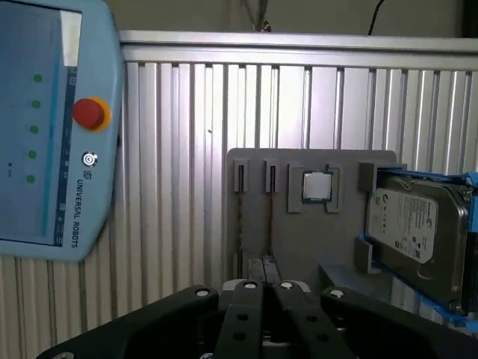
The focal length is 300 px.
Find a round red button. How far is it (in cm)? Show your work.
Location: (88, 112)
Edges: (88, 99), (88, 129)
Apparent size = 129 - 99 = 30 px
Actual size ≈ 3.0 cm
Distance = focal length × actual size / apparent size = 300 × 3.0 / 30 = 30.0 cm
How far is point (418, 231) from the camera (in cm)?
26.4
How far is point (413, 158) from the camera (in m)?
0.366
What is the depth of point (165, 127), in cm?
35.6
